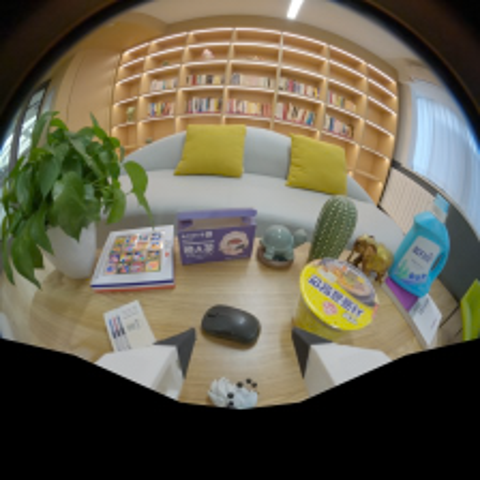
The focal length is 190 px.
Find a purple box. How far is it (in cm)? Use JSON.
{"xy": [215, 236], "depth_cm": 37.4}
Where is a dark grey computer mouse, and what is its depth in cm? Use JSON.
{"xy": [230, 324], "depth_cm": 26.0}
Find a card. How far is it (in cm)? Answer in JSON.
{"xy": [127, 324], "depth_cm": 23.7}
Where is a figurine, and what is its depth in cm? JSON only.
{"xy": [279, 245], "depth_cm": 38.6}
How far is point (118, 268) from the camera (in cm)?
32.8
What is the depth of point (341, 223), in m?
0.326
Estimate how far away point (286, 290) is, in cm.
36.5
